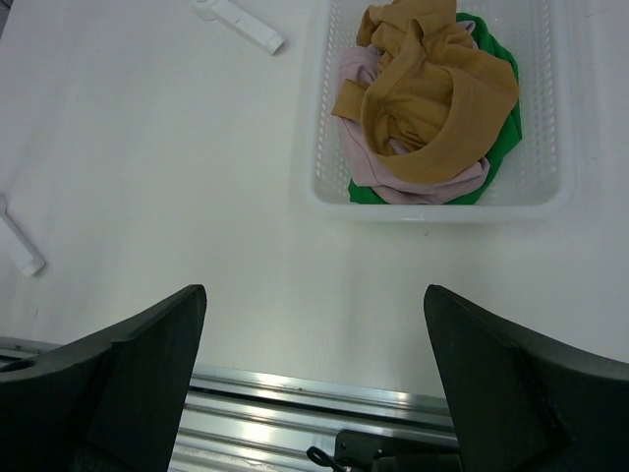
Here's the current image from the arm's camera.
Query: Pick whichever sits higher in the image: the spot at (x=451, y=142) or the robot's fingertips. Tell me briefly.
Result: In the image, the spot at (x=451, y=142) appears higher than the robot's fingertips.
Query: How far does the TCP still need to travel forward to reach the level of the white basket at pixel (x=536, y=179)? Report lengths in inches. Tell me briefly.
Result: 8.8 inches from the fingertips.
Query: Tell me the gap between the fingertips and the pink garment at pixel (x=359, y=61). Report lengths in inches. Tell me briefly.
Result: The pink garment at pixel (x=359, y=61) is 14.7 inches away.
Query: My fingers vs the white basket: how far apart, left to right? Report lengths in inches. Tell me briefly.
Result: That's 9.1 inches to the right.
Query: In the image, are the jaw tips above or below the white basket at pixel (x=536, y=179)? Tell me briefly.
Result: The jaw tips appear below the white basket at pixel (x=536, y=179) in the image.
